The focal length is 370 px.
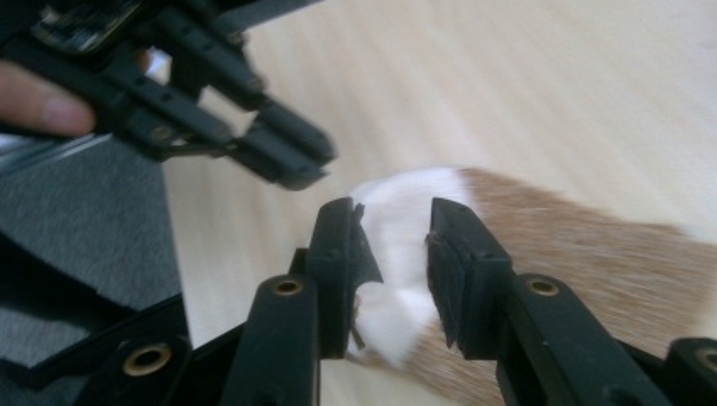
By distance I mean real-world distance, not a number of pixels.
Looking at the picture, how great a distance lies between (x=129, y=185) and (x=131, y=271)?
27.7 cm

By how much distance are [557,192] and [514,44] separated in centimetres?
12.0

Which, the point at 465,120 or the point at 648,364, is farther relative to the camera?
the point at 465,120

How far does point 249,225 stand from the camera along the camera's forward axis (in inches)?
9.62

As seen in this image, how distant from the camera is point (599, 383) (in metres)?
0.049

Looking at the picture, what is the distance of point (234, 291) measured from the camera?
0.228 metres

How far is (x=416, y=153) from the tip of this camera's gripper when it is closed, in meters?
0.144

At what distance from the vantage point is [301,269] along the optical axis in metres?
0.079

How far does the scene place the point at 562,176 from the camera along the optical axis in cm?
22.6

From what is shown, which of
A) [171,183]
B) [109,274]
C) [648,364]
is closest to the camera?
[648,364]

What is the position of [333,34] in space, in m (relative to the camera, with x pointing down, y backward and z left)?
(-0.137, -0.300, 0.019)

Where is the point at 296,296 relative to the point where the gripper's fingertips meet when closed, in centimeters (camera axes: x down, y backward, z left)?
(1.1, 4.5, 2.0)

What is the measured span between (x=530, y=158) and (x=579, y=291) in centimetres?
8.5

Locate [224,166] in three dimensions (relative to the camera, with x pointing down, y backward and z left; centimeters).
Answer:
(-2.6, -26.6, 9.7)

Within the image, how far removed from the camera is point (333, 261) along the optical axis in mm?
74

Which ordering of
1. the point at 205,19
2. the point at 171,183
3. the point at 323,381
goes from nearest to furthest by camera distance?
the point at 205,19
the point at 323,381
the point at 171,183

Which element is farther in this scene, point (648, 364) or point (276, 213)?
point (276, 213)

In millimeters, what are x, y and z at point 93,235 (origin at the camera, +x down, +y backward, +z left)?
(99, -1080, 781)

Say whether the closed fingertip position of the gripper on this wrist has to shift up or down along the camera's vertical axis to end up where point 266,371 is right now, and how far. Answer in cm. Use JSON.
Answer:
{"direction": "down", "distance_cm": 1.7}

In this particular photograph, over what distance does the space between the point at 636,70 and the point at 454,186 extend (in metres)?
0.151

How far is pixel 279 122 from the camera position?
16.9cm

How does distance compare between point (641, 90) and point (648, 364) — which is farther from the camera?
point (641, 90)

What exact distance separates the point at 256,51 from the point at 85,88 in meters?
0.197

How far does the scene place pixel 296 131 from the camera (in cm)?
17.2

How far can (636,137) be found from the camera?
22.8cm

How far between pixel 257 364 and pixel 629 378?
51 mm

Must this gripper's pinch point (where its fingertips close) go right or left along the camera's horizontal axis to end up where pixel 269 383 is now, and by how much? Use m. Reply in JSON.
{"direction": "left", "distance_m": 0.021}
